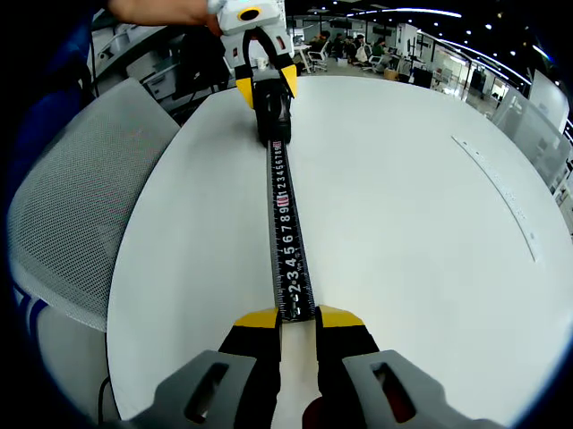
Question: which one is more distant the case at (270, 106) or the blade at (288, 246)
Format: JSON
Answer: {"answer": "case"}

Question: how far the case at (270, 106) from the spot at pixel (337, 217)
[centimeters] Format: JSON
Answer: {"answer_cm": 15.8}

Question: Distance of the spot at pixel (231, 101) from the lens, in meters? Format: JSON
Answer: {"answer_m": 0.406}

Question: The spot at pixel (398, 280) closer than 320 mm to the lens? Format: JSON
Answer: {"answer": true}

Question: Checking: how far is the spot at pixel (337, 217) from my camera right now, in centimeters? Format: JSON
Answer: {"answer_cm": 17.0}

